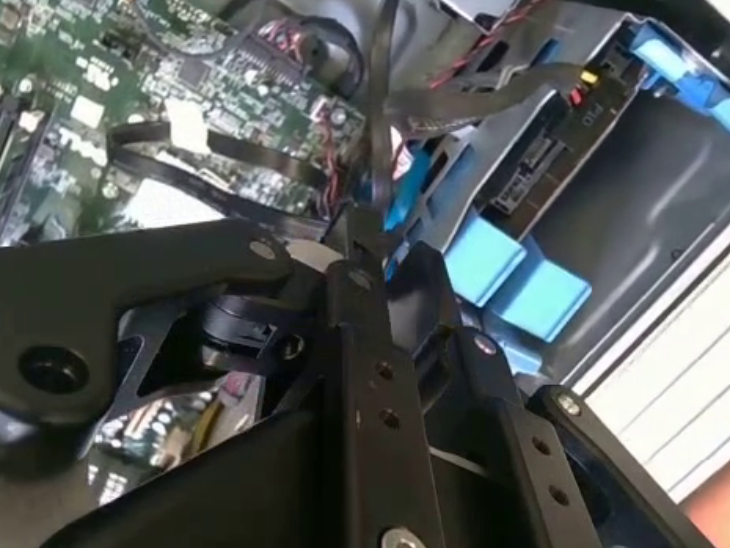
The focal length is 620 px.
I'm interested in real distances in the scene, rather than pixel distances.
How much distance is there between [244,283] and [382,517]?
0.166 ft

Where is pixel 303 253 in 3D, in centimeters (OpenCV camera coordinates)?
(-1.2, -0.4, 12.5)

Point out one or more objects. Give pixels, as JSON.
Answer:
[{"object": "black wire", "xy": [380, 68]}]

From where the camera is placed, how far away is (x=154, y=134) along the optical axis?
0.683 ft

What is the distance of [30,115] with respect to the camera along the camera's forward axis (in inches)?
11.53

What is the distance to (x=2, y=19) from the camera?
288 mm

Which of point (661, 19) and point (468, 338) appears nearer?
point (468, 338)

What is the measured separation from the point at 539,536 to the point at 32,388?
0.06 m

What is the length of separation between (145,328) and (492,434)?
5.3 centimetres

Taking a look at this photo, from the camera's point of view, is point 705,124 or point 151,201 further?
point 151,201

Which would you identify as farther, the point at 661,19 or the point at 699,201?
the point at 699,201

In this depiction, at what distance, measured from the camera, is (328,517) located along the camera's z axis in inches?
2.70

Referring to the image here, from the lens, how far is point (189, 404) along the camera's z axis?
39.0cm

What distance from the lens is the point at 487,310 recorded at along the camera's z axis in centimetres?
22.7

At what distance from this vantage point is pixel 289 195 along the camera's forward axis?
335 mm

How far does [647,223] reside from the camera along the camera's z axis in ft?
0.77

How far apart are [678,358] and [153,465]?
0.36 metres

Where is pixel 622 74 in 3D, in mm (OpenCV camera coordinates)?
(78, -60, 188)
